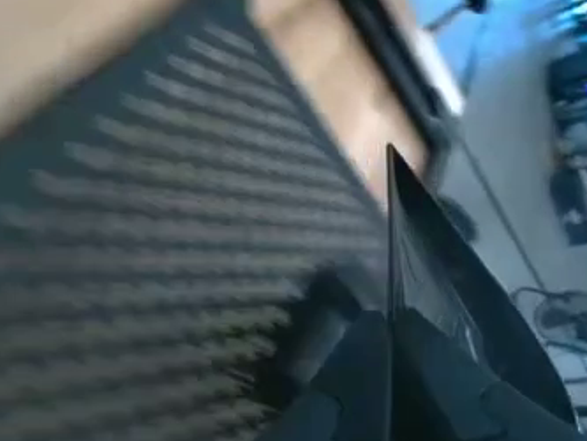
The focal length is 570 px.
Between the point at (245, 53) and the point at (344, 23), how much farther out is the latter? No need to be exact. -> About 358 mm
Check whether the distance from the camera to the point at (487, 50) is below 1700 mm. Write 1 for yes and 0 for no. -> 0
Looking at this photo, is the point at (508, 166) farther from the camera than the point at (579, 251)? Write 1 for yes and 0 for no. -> 0
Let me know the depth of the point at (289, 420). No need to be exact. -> About 64 mm
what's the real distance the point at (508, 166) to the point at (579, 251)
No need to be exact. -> About 1165 mm
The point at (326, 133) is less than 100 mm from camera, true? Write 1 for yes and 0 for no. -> 0
